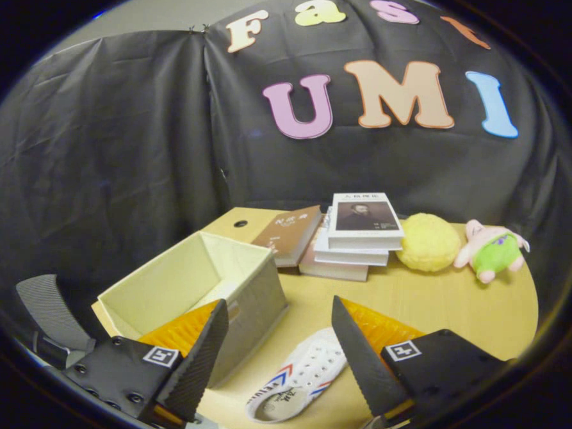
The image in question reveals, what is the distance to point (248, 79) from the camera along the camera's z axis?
31.15 inches

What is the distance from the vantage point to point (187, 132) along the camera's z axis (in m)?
0.859

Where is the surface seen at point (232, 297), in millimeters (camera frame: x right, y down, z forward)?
(-68, 119, 240)

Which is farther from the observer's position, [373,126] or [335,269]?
[373,126]

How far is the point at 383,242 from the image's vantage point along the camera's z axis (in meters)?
0.409

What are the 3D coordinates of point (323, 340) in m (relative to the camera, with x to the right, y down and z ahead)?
(0.059, 0.223, 0.267)

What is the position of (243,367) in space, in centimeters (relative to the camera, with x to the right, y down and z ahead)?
(-7.2, 30.2, 26.2)

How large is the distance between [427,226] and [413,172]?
14.12 inches

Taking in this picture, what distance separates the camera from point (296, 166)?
0.926m

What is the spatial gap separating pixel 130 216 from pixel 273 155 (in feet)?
2.322

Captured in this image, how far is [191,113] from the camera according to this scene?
83.8cm

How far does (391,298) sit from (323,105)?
0.780 meters

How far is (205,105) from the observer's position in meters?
0.878

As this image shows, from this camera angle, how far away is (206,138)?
3.107 ft

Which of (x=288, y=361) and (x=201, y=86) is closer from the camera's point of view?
(x=288, y=361)

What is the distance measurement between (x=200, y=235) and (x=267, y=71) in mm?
857

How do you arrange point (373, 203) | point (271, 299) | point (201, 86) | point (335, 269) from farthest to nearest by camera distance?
point (201, 86) > point (373, 203) > point (335, 269) > point (271, 299)

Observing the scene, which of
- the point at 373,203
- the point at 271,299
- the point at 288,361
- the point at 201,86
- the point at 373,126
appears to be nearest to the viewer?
the point at 288,361

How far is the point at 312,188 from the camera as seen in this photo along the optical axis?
36.96 inches

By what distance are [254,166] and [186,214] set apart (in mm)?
438

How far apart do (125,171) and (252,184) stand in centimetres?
64.5

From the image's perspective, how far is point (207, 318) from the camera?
10.6 centimetres

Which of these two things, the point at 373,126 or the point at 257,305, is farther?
the point at 373,126
